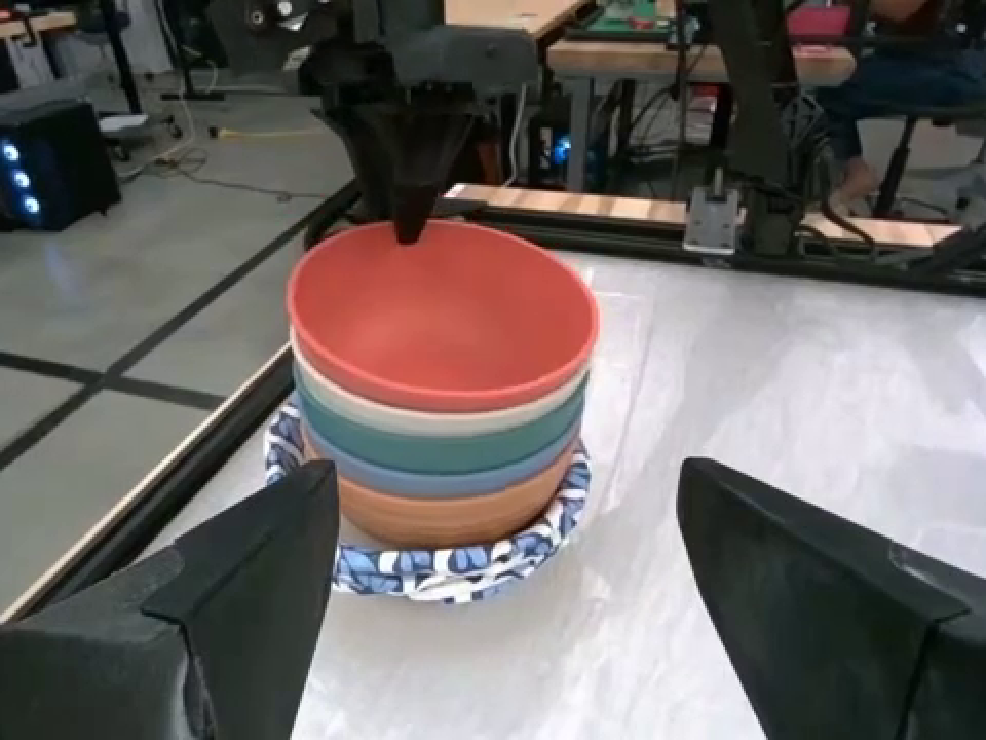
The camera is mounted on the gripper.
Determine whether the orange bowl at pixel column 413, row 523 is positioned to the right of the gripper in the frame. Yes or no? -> no
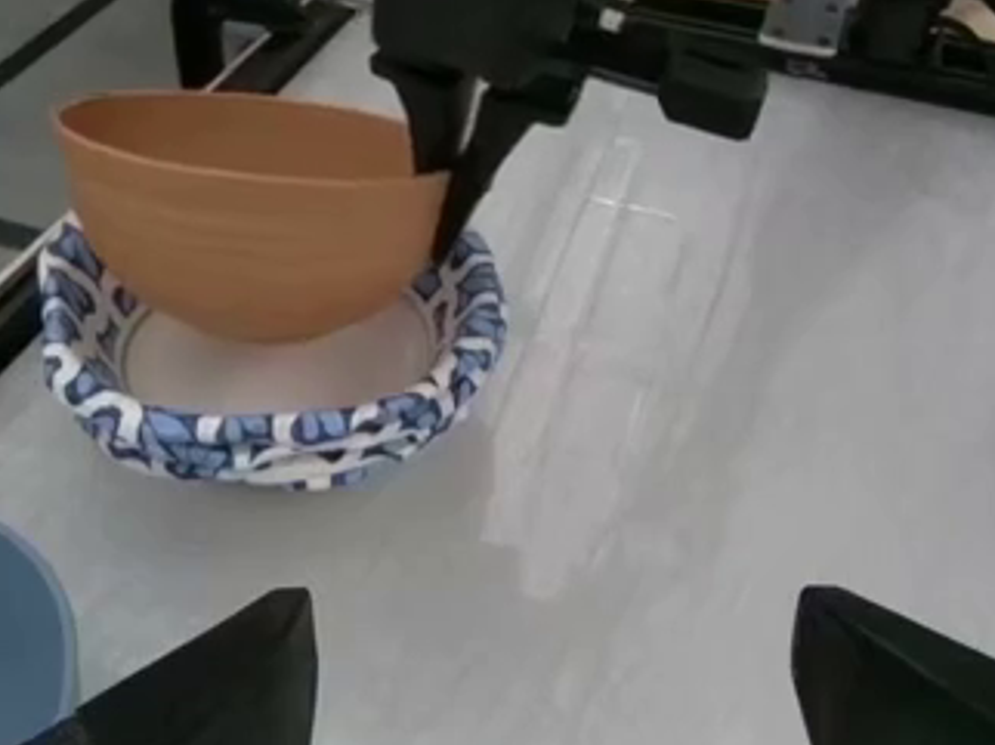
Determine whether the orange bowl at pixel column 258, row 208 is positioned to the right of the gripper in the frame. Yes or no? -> no
